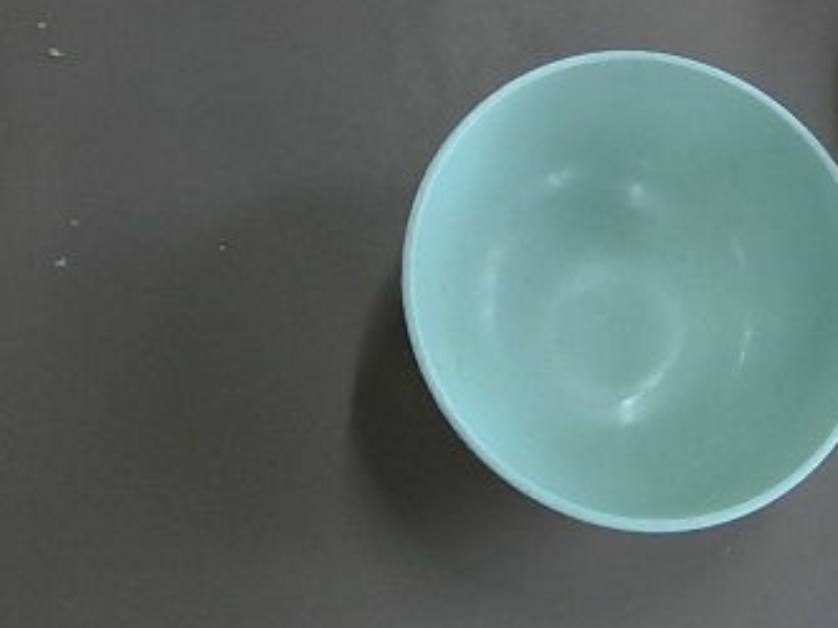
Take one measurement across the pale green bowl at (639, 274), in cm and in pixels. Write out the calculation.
Real size: about 13.3 cm
Edges: (641, 54), (641, 530)
Size in the image = 530 - 54 = 476 px
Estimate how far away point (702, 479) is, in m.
0.325
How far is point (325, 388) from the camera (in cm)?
35.4
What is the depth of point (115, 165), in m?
0.361
